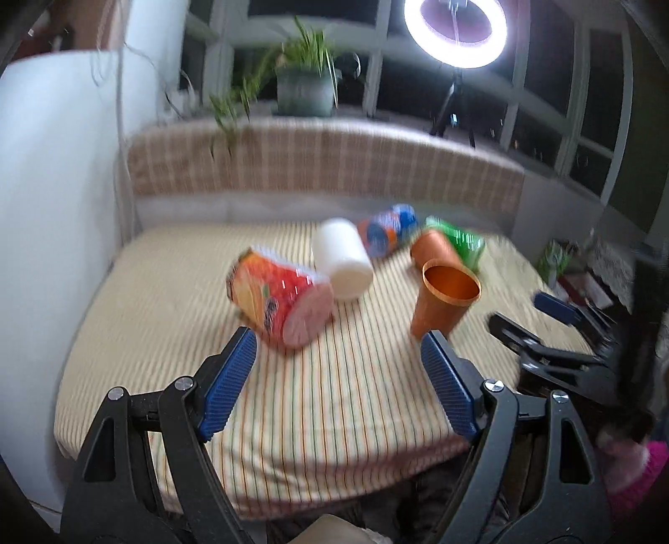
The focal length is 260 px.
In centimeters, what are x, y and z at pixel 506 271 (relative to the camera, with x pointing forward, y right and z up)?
(44.2, 34.6, -1.3)

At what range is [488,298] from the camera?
37.4 centimetres

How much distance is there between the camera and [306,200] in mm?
498

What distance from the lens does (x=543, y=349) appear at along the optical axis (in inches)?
4.86

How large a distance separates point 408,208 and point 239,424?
431 millimetres

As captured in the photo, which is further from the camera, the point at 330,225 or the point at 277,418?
the point at 330,225

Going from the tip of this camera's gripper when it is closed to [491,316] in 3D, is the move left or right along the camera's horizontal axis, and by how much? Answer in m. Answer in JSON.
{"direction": "right", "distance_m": 0.124}

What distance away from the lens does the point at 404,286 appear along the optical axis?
1.241 feet

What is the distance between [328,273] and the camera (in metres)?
0.302

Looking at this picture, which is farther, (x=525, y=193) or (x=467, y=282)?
(x=525, y=193)

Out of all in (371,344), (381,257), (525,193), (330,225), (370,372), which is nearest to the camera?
(370,372)

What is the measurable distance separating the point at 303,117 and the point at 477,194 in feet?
1.412

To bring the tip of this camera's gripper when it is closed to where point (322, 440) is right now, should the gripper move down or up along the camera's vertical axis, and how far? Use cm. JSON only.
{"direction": "down", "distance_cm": 12.0}

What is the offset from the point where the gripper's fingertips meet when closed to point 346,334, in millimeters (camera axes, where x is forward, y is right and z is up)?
(164, 13, -46)

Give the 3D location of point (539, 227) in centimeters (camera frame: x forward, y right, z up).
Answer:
(63.4, 65.5, 12.3)

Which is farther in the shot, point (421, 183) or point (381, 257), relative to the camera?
point (421, 183)

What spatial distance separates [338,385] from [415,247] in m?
0.250

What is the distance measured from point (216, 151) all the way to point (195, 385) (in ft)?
1.469

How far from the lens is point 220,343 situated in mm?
258

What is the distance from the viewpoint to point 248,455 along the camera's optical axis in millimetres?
169

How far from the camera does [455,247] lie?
0.414m

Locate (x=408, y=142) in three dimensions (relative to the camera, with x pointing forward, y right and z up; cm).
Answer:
(44.6, 14.0, 23.7)

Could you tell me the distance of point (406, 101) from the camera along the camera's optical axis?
1.046 metres

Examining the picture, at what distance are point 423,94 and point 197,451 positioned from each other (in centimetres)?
142.1

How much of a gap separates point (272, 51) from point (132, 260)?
44.6 cm

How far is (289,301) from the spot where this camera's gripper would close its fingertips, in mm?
102

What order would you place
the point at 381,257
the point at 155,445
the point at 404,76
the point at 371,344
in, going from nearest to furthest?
the point at 155,445 → the point at 371,344 → the point at 381,257 → the point at 404,76
